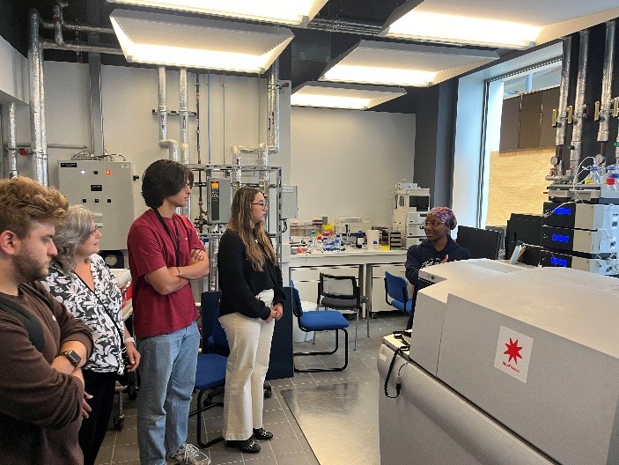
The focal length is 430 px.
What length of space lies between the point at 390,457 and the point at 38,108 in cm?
394

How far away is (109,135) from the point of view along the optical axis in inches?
171

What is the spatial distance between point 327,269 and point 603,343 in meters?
4.09

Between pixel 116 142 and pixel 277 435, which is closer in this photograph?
pixel 277 435

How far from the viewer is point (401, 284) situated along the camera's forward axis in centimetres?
410

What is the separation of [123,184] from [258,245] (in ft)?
7.41

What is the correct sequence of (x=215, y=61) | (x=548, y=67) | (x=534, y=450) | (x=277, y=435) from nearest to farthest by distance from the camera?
(x=534, y=450) → (x=277, y=435) → (x=215, y=61) → (x=548, y=67)

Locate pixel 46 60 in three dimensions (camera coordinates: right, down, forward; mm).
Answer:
(-2528, -1653, 4156)

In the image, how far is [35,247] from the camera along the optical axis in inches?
40.4

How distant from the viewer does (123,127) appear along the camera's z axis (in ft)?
14.3

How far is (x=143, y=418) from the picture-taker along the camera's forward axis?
2010mm

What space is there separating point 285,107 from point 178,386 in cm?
338

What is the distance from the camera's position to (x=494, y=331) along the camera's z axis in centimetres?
121

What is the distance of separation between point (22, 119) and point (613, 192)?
190 inches

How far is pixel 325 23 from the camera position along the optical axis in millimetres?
3811

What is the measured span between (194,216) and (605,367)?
163 inches

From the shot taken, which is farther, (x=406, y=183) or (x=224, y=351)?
(x=406, y=183)

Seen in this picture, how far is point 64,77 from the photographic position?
422 cm

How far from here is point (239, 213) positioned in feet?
7.84

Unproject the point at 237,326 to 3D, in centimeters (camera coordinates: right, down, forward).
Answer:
(-39, 51, 234)

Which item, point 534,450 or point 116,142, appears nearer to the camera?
point 534,450

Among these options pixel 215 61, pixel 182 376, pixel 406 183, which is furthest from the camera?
pixel 406 183

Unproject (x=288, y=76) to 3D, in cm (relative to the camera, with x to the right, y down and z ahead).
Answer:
(-23, -171, 473)
